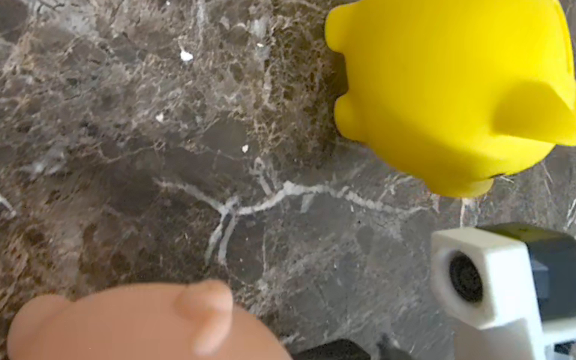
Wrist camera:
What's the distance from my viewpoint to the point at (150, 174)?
221 mm
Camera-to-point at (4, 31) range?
165 mm
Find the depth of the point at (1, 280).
175 mm
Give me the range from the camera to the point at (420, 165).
288 mm
